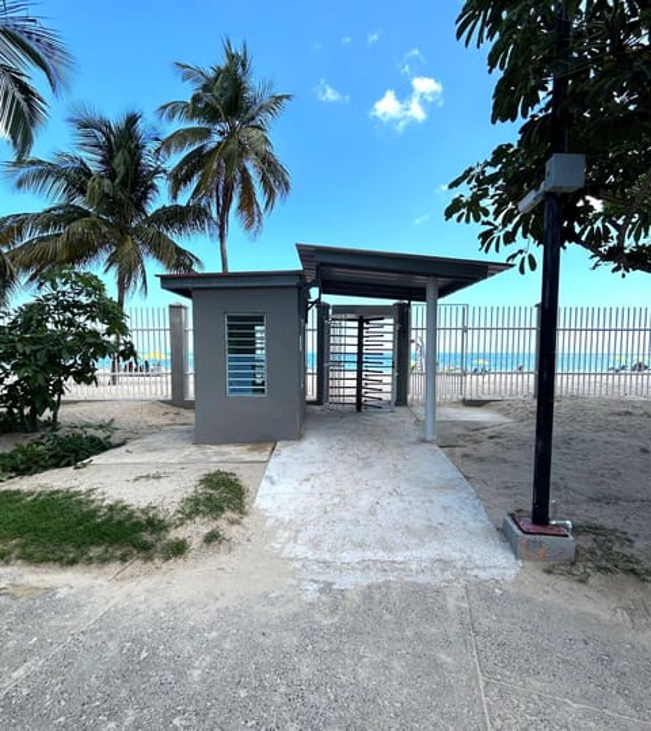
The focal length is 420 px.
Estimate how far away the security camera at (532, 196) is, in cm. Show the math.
Opposite edges: (518, 211), (543, 189)
True span: about 23.9 cm
Apparent span = sqrt((543 - 518)^2 + (211 - 189)^2) = 33 px
Depth = focal length * true span / apparent span = 420 * 23.9 / 33 = 304.2 cm
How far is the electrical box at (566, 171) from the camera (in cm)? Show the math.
Opposite edges: (544, 173), (585, 173)
True span: about 26.1 cm
Apparent span = 585 - 544 = 41 px
Depth = focal length * true span / apparent span = 420 * 26.1 / 41 = 267.4 cm
